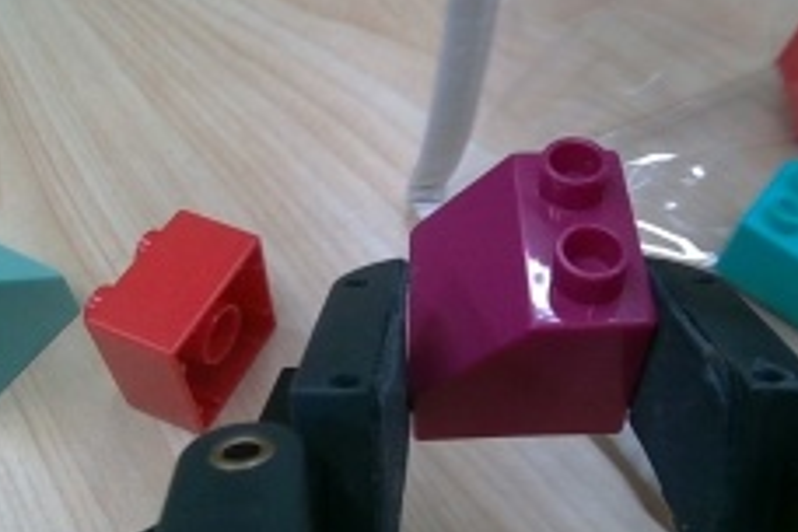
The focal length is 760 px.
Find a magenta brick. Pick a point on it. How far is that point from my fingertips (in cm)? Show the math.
Where the fingertips would meet: pixel (521, 310), depth ≈ 11.2 cm
Magenta brick: pixel (530, 292), depth ≈ 8.2 cm
Ahead = object depth − fingertip depth = 8.2 − 11.2 = -3.0 cm
Right of the fingertips ≈ -0.1 cm
Down from the fingertips ≈ -0.4 cm
Total distance = √(ahead² + right² + down²) = √((-3.0)² + (-0.1)² + (-0.4)²) = 3.0 cm
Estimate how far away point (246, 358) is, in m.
0.166
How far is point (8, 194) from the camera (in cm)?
19.6
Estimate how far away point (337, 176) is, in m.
0.209
